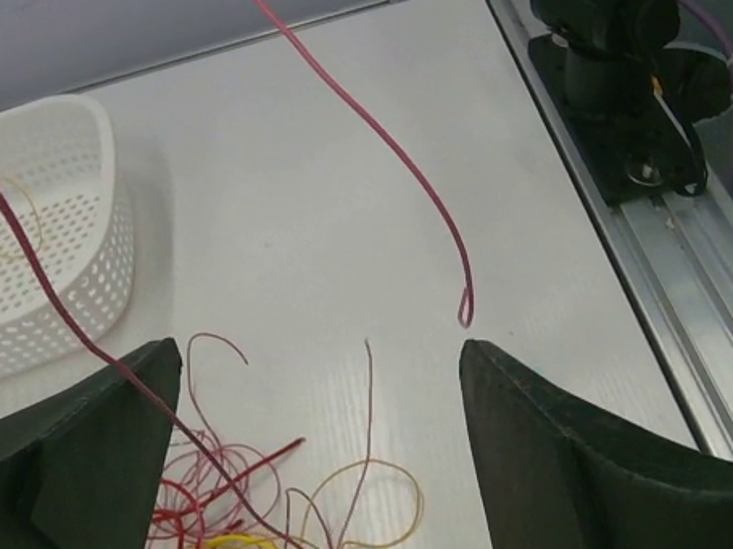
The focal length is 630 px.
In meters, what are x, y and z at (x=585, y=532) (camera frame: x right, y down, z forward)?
(0.021, 0.025, 0.062)

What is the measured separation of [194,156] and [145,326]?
185 millimetres

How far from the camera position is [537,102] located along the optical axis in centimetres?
54.3

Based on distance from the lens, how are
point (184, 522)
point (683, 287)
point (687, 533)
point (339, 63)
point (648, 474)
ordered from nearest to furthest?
point (687, 533) < point (648, 474) < point (184, 522) < point (683, 287) < point (339, 63)

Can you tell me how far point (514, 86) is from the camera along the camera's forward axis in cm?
55.6

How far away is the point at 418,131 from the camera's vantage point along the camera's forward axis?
1.791 ft

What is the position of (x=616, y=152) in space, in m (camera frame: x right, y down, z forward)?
(0.185, -0.091, 0.474)

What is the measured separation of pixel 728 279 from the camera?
40.9 centimetres

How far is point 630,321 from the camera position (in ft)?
1.328

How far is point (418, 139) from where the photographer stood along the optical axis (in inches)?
21.30

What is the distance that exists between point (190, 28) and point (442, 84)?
32.7 cm

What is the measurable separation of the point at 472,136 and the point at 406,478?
291 millimetres

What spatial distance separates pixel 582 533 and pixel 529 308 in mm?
373

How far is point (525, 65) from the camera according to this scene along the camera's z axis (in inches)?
22.27

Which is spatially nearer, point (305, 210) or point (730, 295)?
point (730, 295)

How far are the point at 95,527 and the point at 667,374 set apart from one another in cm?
37.3

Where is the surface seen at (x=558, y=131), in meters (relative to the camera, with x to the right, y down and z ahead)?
(0.153, -0.115, 0.511)

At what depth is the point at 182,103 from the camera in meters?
0.639

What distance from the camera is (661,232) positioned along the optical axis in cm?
43.9

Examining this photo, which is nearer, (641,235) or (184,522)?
(184,522)

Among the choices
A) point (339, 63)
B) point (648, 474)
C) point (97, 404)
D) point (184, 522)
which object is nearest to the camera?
point (648, 474)

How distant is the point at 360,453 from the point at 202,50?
53.4 centimetres

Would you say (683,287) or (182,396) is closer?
(182,396)
